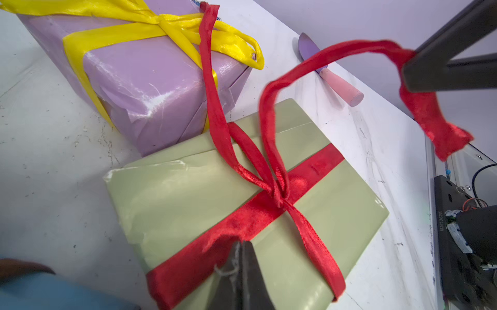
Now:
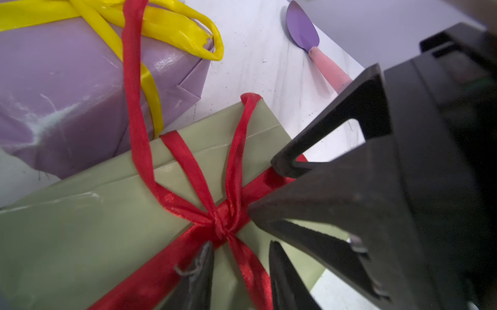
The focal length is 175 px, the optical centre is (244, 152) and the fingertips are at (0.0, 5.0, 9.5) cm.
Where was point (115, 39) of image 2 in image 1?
[192, 50]
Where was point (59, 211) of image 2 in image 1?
[158, 172]
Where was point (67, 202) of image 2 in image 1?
[163, 166]
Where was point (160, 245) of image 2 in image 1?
[232, 208]
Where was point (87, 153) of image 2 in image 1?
[166, 135]
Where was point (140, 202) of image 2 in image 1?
[215, 171]
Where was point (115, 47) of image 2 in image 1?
[193, 55]
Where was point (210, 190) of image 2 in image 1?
[268, 166]
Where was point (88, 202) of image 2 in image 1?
[178, 168]
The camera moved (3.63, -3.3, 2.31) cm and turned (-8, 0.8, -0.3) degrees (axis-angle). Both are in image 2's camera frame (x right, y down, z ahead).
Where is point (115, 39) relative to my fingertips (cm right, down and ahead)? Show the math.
Match in image 1: (192, 50)
Lens distortion: small
Without the rotation = (192, 50) rotated by (8, -0.8, 0.3) degrees = (185, 13)
Shift in x = 185 - 115 = 70 px
Pixels from centre = 185 - 244 = -59 px
Depth = (focal length × move right - pixels from centre × move ahead) / shift = (175 × 3.63 - (-59) × 2.31) / 70 = (635.25 - (-136.29)) / 70 = 771.54 / 70 = 11.0 cm
Right of the camera ≈ -8.2 cm
Down from the camera ≈ -6.7 cm
Offset = (right, down, depth) - fingertips = (-8.2, -6.7, 11.0) - (0.0, 5.0, 9.5) = (-8.2, -11.7, 1.5) cm
Between the fingers? no
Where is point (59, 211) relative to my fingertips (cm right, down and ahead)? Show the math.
Match in image 1: (158, 172)
Lens distortion: small
Without the rotation = (158, 172) rotated by (8, -0.8, 0.3) degrees = (155, 147)
Shift in x = 155 - 59 = 96 px
Pixels from centre = 155 - 244 = -89 px
Depth = (focal length × move right - pixels from centre × move ahead) / shift = (175 × 3.63 - (-89) × 2.31) / 96 = (635.25 - (-205.59)) / 96 = 840.84 / 96 = 8.8 cm
Right of the camera ≈ -9.3 cm
Down from the camera ≈ 2.8 cm
Offset = (right, down, depth) - fingertips = (-9.3, 2.8, 8.8) - (0.0, 5.0, 9.5) = (-9.3, -2.2, -0.7) cm
Between the fingers? no
